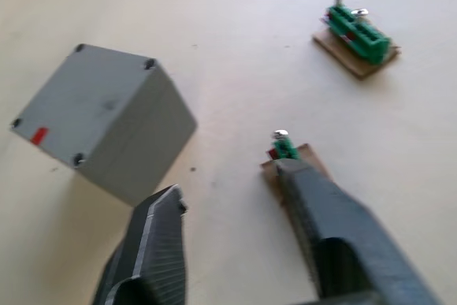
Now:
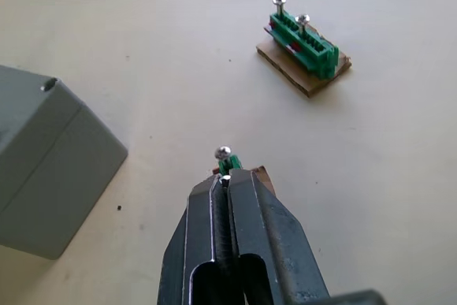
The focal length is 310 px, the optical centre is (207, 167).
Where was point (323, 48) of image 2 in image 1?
[376, 38]
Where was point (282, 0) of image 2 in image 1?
out of view
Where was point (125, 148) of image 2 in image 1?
[197, 120]
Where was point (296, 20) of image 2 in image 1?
[353, 13]
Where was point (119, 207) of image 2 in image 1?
[193, 169]
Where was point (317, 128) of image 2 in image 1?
[366, 107]
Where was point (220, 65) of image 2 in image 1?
[278, 51]
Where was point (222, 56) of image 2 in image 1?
[280, 43]
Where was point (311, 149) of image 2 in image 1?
[361, 125]
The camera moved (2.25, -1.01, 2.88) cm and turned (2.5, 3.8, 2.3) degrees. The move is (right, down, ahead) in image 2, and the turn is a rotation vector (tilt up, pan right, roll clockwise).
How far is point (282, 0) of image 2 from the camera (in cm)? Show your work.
Same point in image 1: out of view, so can't triangulate
Depth by eye ≈ 15.9 cm
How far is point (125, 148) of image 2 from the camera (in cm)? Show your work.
Same point in image 1: (197, 120)
Lens distortion: small
Corrected for the turn = (197, 120) rotated by (-2.5, -3.8, -2.3) degrees = (175, 134)
Parallax in x = 175 − 125 = 50 px
Pixels from centre = 175 − 207 = -32 px
Depth = (focal length × move right − pixels from centre × move ahead) / parallax = (310 × 2.25 − (-32) × 2.88) / 50 = (697.5 − (-92.16)) / 50 = 789.66 / 50 = 15.8 cm
